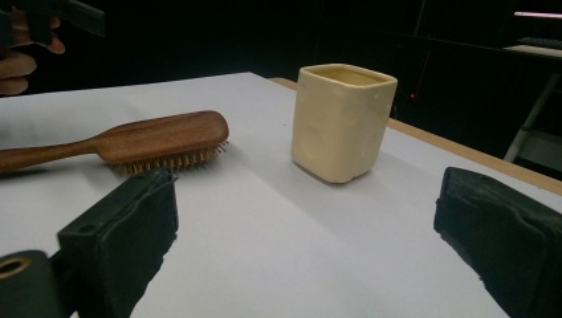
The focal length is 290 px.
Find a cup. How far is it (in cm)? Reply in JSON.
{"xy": [346, 92], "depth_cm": 25.6}
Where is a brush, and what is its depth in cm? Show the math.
Pixel: (176, 142)
Edges: (110, 128), (118, 171)
Span in pixels = √((118 - 110)² + (171 - 128)²) = 44 px
Physical span ≈ 4.5 cm
Distance = focal length · physical span / span in pixels = 290 · 4.5 / 44 = 29.7 cm
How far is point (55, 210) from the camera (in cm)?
24.6
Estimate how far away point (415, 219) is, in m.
0.274
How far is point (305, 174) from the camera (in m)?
0.329
